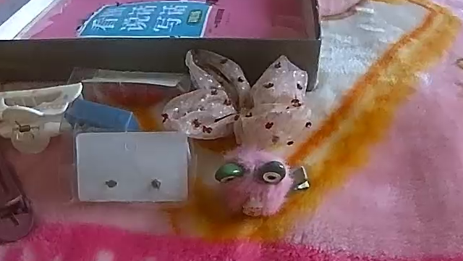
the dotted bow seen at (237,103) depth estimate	0.285 metres
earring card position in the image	(134,168)
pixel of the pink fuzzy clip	(255,177)
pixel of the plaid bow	can't see any plaid bow
